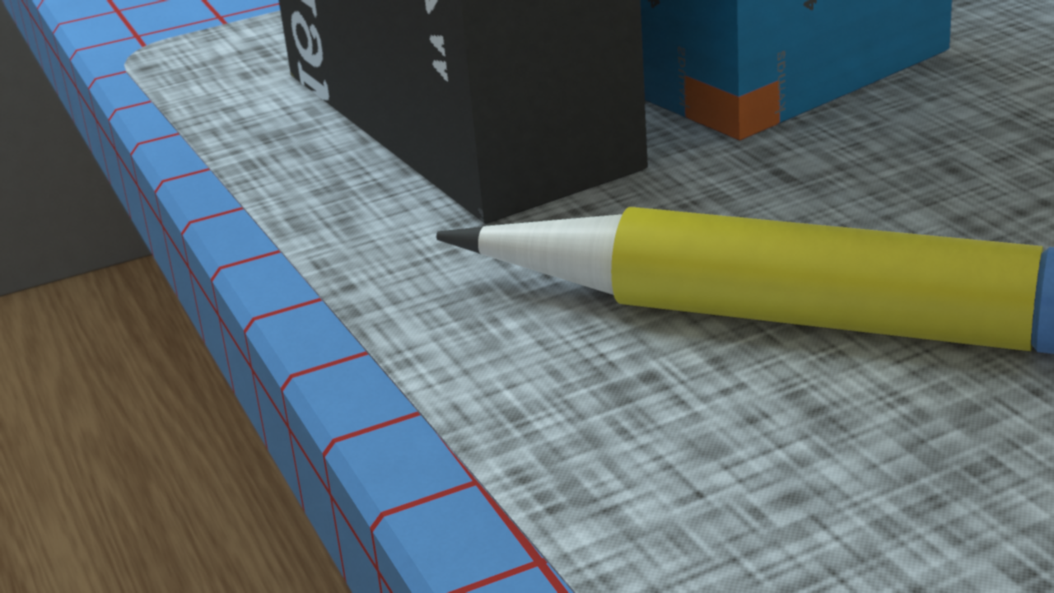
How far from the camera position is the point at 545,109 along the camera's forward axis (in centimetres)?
31.6

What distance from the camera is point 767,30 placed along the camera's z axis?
1.099ft

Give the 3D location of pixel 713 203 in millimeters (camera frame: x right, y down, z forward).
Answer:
(36, -18, 321)

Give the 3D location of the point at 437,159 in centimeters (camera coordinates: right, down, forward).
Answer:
(-1.7, -2.7, 32.9)

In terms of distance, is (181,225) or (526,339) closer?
(526,339)

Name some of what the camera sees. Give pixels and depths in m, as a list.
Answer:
- marker (794,273): 0.271 m

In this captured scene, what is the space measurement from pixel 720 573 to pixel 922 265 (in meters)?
0.066

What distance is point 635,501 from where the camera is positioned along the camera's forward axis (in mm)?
244

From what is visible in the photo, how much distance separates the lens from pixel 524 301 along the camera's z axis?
0.295 meters

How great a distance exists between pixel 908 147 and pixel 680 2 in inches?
2.13

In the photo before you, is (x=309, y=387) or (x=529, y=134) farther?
(x=529, y=134)

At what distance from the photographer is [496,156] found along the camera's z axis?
315 mm

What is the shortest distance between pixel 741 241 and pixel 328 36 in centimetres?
12.4

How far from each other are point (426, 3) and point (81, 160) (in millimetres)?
1655

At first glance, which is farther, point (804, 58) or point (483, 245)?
point (804, 58)

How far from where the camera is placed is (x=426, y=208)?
1.077ft

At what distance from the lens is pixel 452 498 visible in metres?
0.249

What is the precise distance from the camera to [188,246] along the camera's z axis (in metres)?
0.329
